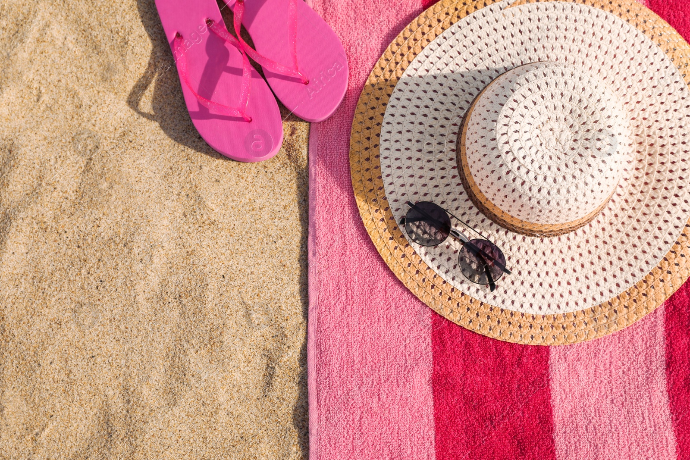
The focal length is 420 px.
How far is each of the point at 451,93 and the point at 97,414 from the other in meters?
0.97

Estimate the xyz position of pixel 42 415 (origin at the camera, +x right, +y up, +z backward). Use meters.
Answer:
(-0.63, -0.38, -0.86)

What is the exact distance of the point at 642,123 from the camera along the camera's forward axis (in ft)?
2.49

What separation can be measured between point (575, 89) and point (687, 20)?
0.48 metres

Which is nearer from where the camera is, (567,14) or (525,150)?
(525,150)

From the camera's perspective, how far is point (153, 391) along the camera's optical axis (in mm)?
866

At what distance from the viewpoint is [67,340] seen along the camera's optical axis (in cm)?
87

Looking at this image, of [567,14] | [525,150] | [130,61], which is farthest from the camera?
[130,61]

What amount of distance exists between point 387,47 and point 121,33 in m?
0.59

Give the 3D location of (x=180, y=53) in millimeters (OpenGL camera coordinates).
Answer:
(-357, 384, -903)

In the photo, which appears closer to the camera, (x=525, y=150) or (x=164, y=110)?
(x=525, y=150)

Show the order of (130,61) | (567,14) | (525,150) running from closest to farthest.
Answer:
(525,150) < (567,14) < (130,61)

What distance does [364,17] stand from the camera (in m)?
0.92

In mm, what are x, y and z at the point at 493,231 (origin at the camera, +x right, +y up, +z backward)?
(279, -2, -781)

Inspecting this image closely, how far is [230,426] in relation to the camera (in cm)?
87

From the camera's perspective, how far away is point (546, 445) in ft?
2.76

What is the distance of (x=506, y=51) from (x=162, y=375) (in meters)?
0.95

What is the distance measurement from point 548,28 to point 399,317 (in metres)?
0.63

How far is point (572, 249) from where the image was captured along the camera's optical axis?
763mm

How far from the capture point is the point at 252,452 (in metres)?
0.87

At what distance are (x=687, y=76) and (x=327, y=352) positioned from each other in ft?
2.87

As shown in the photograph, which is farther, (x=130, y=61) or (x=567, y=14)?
(x=130, y=61)

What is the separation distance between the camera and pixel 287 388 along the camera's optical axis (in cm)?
88
